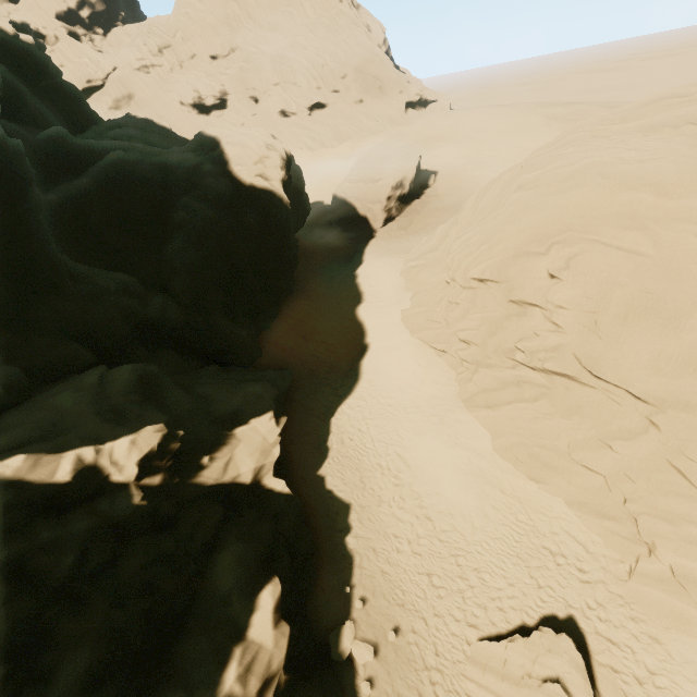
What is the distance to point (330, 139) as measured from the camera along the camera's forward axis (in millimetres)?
51625

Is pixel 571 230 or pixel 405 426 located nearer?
pixel 571 230

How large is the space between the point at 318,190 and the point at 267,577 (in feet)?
144

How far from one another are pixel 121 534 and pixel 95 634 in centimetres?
263

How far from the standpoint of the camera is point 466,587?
41.9 feet

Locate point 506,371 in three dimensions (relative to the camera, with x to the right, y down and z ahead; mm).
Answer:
(7208, 1065, 15852)

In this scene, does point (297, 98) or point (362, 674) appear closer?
point (362, 674)

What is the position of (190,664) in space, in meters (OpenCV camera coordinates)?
(-4.04, 8.06, 8.88)

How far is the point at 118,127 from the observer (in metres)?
32.8

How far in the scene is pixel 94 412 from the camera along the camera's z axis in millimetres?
12984

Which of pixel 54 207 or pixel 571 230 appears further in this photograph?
pixel 54 207

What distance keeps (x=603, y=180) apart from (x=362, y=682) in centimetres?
1788

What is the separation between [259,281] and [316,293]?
15.2 feet

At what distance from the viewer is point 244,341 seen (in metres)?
23.2

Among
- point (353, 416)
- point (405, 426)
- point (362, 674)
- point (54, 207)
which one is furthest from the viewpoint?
point (54, 207)

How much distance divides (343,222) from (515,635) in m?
35.5

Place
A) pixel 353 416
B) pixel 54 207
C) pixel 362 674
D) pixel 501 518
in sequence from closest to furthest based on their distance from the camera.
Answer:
pixel 362 674 → pixel 501 518 → pixel 353 416 → pixel 54 207

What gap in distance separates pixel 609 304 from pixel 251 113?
61009 mm

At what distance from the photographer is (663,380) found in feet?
36.0

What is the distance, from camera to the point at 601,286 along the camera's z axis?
36.7 ft

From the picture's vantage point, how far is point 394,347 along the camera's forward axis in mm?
21891

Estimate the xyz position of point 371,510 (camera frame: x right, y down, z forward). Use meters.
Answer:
(1.05, 7.26, 15.65)

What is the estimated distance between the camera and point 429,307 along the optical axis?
69.3ft
